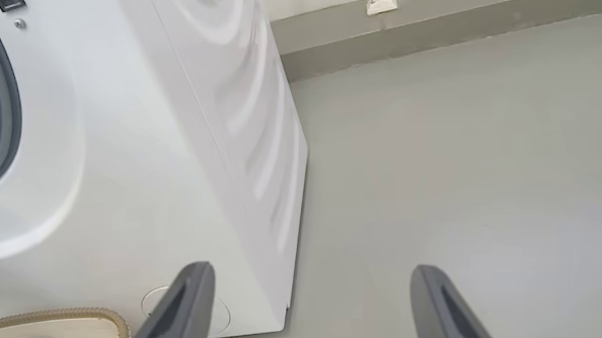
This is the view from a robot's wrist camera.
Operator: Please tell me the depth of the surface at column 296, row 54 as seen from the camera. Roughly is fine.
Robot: The surface at column 296, row 54 sits about 1.17m away.
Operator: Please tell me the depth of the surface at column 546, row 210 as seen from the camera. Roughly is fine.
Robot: The surface at column 546, row 210 sits about 0.66m away.
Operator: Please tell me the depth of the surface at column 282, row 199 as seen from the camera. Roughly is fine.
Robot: The surface at column 282, row 199 sits about 0.69m away.
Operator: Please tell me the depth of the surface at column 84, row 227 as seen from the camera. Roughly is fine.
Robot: The surface at column 84, row 227 sits about 0.51m away.
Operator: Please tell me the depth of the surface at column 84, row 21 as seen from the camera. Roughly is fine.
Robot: The surface at column 84, row 21 sits about 0.38m away.
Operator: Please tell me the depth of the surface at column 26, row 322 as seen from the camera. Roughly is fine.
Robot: The surface at column 26, row 322 sits about 0.58m away.
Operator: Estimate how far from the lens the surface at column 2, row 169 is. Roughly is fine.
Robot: I'd estimate 0.49m.
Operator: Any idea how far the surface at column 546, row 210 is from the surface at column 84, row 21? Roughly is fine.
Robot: Close to 0.58m.
